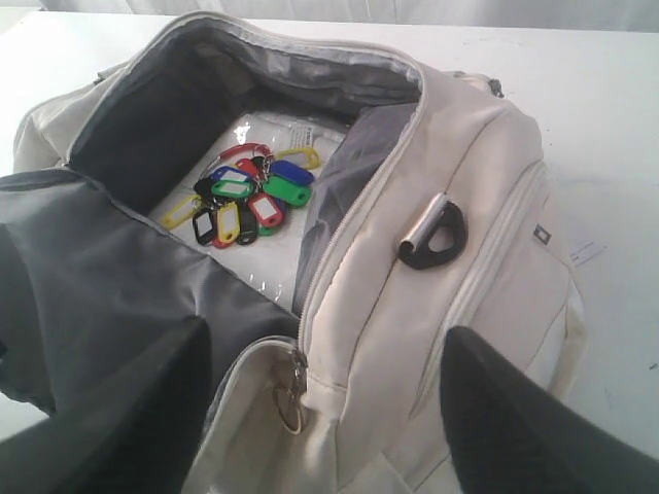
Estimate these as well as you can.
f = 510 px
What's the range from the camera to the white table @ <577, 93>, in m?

0.566 m

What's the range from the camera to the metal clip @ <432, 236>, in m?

0.293 m

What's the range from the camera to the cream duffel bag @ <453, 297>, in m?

0.275 m

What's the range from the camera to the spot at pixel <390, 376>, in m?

0.258 m

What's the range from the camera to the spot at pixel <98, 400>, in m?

0.080 m

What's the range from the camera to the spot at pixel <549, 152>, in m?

0.526 m

